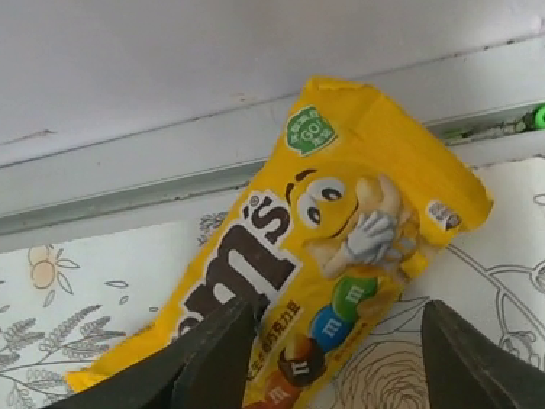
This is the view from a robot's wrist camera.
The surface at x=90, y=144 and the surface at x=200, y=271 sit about 88 millimetres from each other.
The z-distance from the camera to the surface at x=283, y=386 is 141 millimetres.
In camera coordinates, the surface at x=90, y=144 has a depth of 220 millimetres.
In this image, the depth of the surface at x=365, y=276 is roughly 137 millimetres.
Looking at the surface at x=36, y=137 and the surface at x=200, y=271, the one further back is the surface at x=36, y=137.
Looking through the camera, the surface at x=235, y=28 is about 147 millimetres away.
